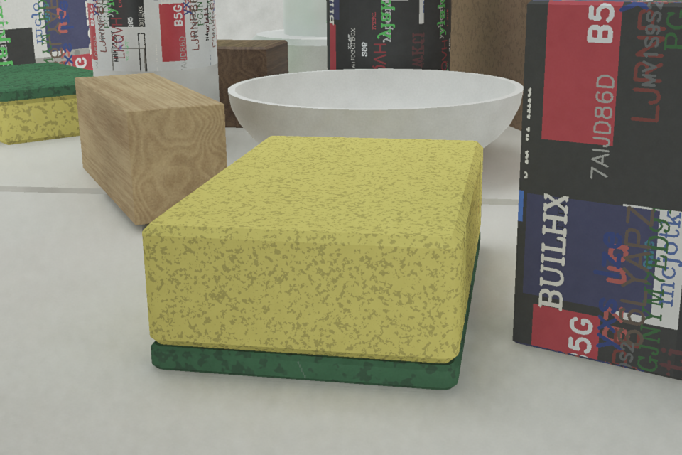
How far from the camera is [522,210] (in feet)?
0.72

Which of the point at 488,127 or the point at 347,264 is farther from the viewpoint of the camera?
the point at 488,127

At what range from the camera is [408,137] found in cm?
35.5

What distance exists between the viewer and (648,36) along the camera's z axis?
19.5cm

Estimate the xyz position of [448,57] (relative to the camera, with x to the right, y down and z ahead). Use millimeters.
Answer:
(57, -89, 491)

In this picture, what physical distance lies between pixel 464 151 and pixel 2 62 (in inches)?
24.29

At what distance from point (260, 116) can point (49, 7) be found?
0.53 meters

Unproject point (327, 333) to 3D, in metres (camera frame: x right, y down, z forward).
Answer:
(-0.003, 0.023, 0.207)

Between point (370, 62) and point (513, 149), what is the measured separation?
0.09m

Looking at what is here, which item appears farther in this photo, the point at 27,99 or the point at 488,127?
the point at 27,99

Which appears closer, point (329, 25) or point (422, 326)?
point (422, 326)

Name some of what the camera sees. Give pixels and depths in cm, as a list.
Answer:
- sponge (322,263): 20.3 cm

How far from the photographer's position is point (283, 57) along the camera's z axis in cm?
52.8

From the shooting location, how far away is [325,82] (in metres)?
0.46

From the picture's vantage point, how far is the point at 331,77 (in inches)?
18.31

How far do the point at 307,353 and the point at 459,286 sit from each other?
3.8 cm

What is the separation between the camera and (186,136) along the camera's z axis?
328 millimetres

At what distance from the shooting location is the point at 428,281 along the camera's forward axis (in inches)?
7.85
